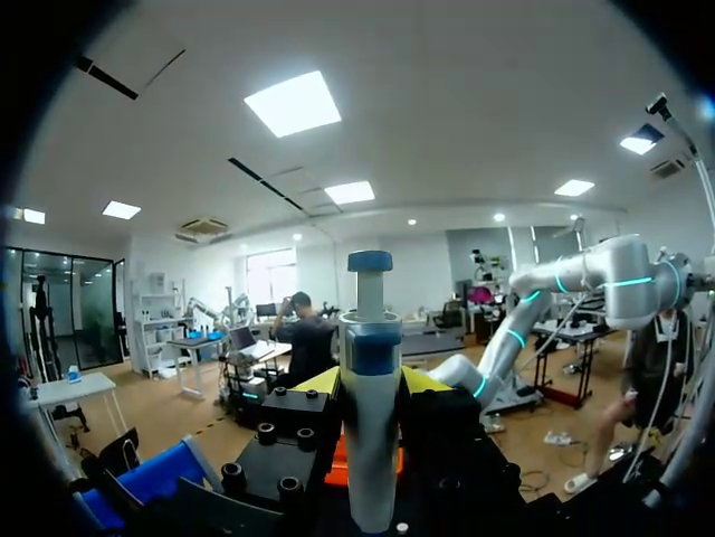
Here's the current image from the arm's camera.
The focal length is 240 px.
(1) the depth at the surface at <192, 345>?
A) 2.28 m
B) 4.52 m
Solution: A) 2.28 m
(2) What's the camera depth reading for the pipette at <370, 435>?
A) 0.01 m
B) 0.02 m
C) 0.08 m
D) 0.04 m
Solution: C) 0.08 m
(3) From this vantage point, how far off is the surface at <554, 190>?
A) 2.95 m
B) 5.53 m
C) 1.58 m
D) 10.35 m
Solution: A) 2.95 m
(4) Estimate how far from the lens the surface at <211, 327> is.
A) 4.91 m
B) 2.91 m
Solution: B) 2.91 m
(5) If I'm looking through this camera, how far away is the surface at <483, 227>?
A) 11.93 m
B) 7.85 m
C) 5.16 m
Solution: C) 5.16 m
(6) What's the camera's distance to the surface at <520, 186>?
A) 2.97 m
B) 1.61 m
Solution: A) 2.97 m
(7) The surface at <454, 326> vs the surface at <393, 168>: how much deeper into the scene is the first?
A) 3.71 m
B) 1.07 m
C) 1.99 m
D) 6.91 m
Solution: C) 1.99 m
